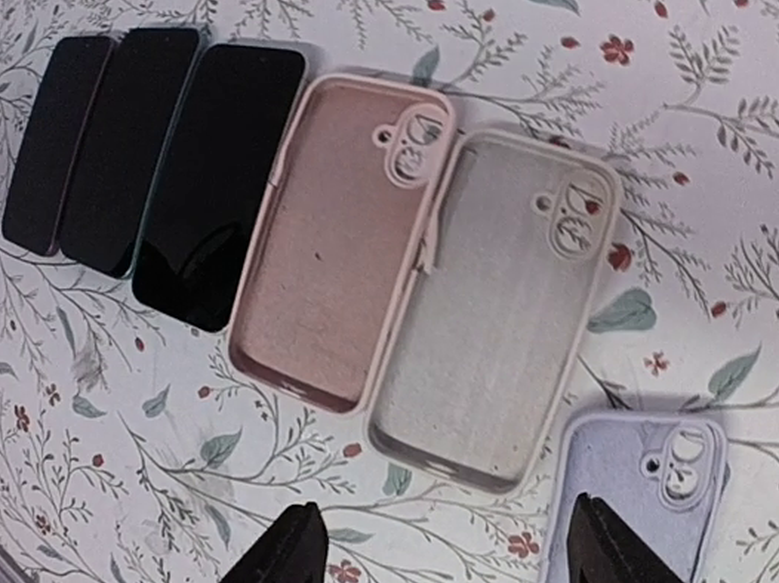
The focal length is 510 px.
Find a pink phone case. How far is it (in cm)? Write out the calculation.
Location: (339, 236)
Opposite edges: (284, 388), (388, 83)
Size in the image = √((388 - 284)² + (388 - 83)²) = 322 px
Real size ≈ 15.2 cm
Depth = focal length × real size / size in the image = 510 × 15.2 / 322 = 24.1 cm
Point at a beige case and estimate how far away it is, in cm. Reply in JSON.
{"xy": [495, 302], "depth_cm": 21.5}
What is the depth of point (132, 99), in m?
0.24
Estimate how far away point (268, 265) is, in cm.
23.1
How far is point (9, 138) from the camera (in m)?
0.28
